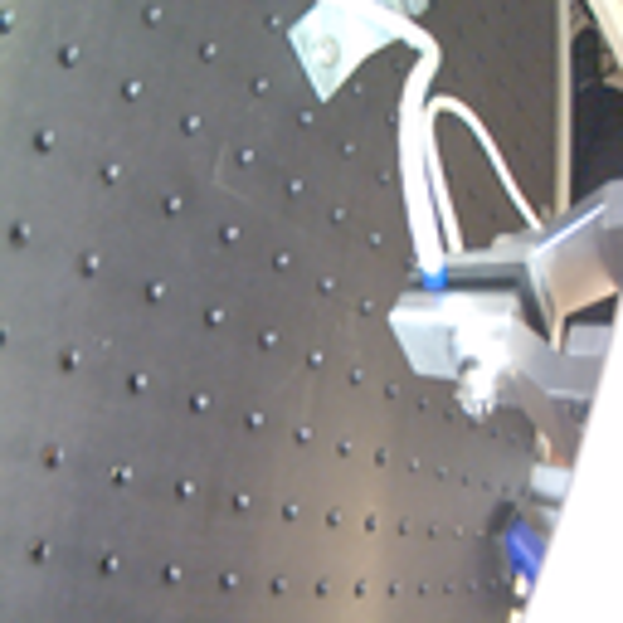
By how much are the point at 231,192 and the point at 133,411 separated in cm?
7.2

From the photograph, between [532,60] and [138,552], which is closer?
[138,552]

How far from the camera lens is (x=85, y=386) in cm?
15.9

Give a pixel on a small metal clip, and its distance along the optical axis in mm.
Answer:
[343,36], 227 mm

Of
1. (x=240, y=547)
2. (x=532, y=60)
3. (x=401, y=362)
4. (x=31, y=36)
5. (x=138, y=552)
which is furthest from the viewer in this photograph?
(x=532, y=60)

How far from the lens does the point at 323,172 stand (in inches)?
8.72

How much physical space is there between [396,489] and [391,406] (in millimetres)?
32

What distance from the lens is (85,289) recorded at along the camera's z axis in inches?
6.27

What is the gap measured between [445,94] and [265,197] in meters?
0.14

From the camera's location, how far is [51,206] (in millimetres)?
152

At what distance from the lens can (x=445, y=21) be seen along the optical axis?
281 mm

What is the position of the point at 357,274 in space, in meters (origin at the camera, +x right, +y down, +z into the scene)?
(0.023, -0.012, 0.233)

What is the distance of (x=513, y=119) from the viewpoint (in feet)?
1.07

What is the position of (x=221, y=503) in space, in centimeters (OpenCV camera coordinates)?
(-3.3, 5.5, 18.9)

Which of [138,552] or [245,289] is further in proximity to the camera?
[245,289]

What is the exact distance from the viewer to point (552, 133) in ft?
1.20

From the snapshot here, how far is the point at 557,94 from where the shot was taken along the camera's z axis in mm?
374

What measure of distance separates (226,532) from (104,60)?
0.456 ft

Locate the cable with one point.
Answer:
(484,138)
